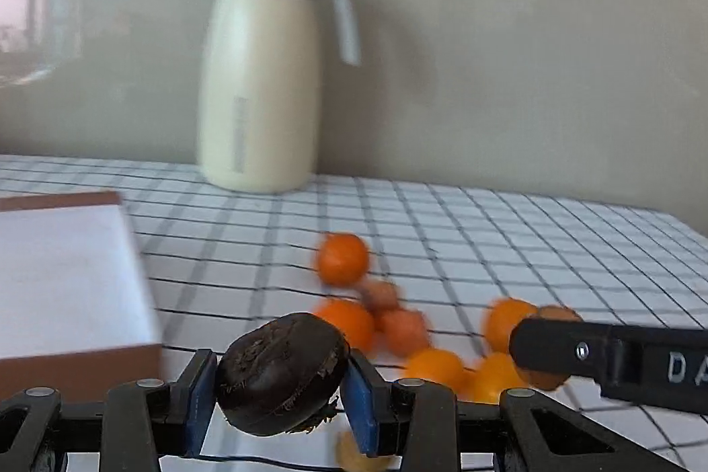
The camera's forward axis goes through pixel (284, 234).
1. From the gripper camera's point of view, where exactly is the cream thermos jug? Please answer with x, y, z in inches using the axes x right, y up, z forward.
(-0.8, 5.6, 20.1)
